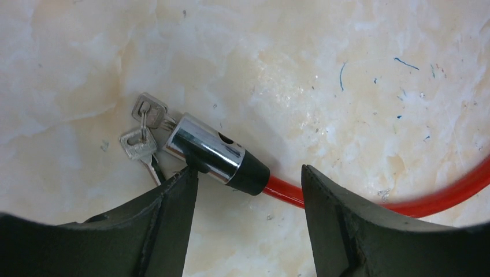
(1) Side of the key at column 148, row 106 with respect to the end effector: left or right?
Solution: Left.
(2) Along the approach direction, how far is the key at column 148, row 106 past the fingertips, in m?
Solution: 0.024 meters.
